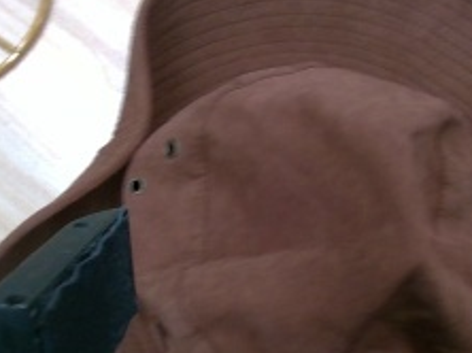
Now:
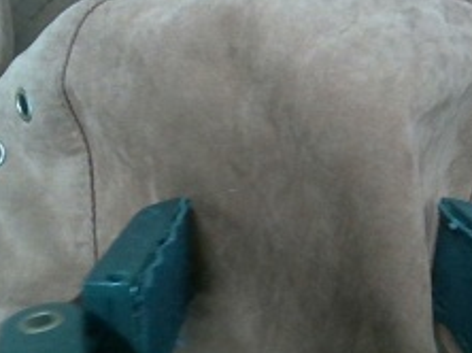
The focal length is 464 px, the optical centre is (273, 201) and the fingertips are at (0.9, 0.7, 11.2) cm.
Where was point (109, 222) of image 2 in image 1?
[217, 220]
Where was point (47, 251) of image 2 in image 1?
[170, 244]
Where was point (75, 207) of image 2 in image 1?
[192, 213]
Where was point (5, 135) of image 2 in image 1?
[147, 172]
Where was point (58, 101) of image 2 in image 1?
[197, 142]
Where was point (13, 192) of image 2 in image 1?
[149, 208]
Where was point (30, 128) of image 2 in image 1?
[171, 163]
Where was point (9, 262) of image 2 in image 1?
[145, 252]
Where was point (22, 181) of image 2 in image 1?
[155, 201]
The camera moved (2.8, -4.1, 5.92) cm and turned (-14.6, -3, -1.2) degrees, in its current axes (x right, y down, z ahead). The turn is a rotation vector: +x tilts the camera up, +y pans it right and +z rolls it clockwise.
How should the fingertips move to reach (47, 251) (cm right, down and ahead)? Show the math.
In image 1: (170, 244)
Lens distortion: small
With the camera's turn undone = (170, 244) rotated by (14.6, 3, 1.2) degrees = (195, 123)
Parallax in x = 195 − 47 = 148 px
Pixels from centre = 195 − 273 = -78 px
Depth = (focal length × move right − pixels from centre × move ahead) / parallax = (464 × 2.8 − (-78) × 5.92) / 148 = (1299.2 − (-461.76)) / 148 = 1760.96 / 148 = 11.9 cm
Right of the camera = (x − centre x) × depth / focal length = (47 − 273) × 11.9 / 464 = -5.8 cm
Down from the camera = (y − centre y) × depth / focal length = (251 − 201) × 11.9 / 464 = 1.3 cm
Offset = (right, down, depth) − fingertips = (-5.8, 1.3, 11.9) − (0.9, 0.7, 11.2) = (-6.7, 0.6, 0.7) cm
If I closed now, would that point be between the fingertips? no
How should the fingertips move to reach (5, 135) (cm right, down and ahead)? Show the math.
In image 1: (147, 172)
Lens distortion: small
With the camera's turn undone = (147, 172) rotated by (14.6, 3, 1.2) degrees = (169, 47)
Parallax in x = 169 − 5 = 164 px
Pixels from centre = 169 − 273 = -104 px
Depth = (focal length × move right − pixels from centre × move ahead) / parallax = (464 × 2.8 − (-104) × 5.92) / 164 = (1299.2 − (-615.68)) / 164 = 1914.88 / 164 = 11.7 cm
Right of the camera = (x − centre x) × depth / focal length = (5 − 273) × 11.7 / 464 = -6.8 cm
Down from the camera = (y − centre y) × depth / focal length = (135 − 201) × 11.7 / 464 = -1.7 cm
Offset = (right, down, depth) − fingertips = (-6.8, -1.7, 11.7) − (0.9, 0.7, 11.2) = (-7.7, -2.4, 0.5) cm
If I closed now, would that point be between the fingertips? no
